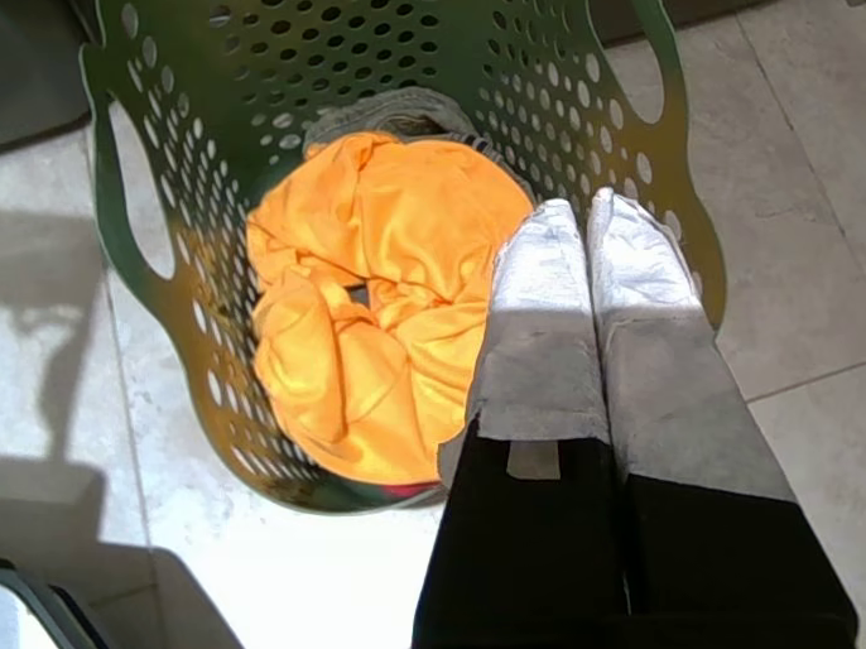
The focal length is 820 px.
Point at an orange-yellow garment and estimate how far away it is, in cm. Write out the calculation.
Pixel: (391, 216)
Opposite edges: (312, 454), (413, 141)
Span in pixels = √((413 − 312)² + (454 − 141)²) = 329 px
Physical span ≈ 24.5 cm
Depth = focal length × physical span ÷ span in pixels = 820 × 24.5 ÷ 329 = 61.1 cm
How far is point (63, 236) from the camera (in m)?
0.717
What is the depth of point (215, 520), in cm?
63.7
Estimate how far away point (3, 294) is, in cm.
69.0
